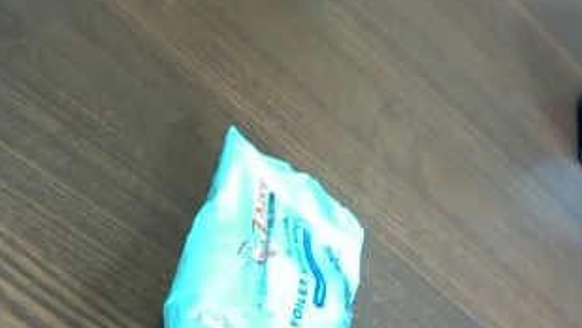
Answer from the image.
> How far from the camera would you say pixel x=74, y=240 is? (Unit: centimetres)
Looks like 21.1 cm.
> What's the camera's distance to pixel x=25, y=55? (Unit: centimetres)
23.2 cm from the camera.
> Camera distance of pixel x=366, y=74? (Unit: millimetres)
Its depth is about 389 mm.
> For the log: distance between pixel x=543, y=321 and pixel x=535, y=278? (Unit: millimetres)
Somewhere around 29 mm.
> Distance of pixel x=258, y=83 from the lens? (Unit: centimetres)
Estimated at 31.9 cm.
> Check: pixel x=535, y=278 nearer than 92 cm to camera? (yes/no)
yes
